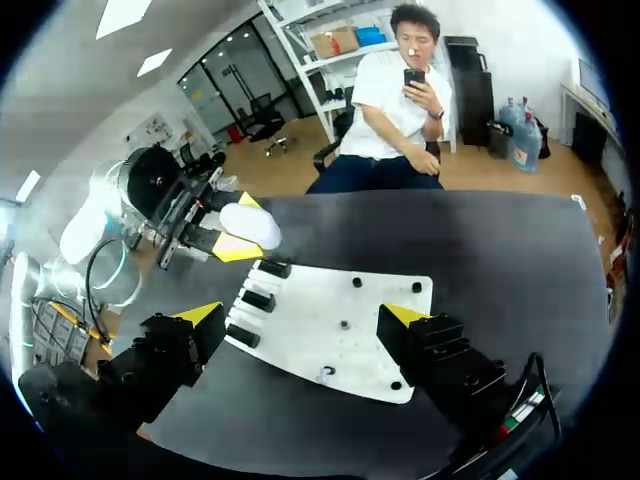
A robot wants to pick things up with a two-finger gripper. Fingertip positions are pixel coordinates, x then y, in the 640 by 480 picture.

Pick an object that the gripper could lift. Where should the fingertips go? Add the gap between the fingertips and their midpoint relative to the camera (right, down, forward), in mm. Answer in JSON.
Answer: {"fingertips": [[315, 373], [342, 376]], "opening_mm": 33, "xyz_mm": [23, 163, 202]}

